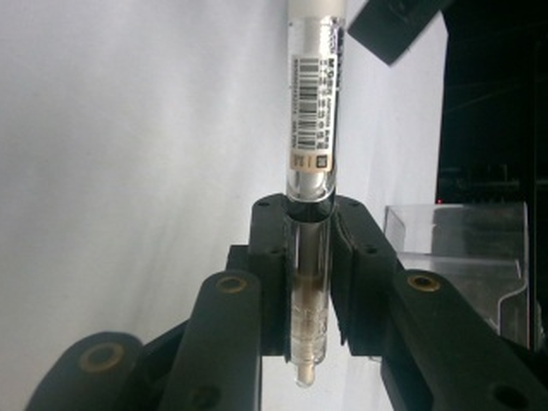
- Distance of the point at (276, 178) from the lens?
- about 191 millimetres
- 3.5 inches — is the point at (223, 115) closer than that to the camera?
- no
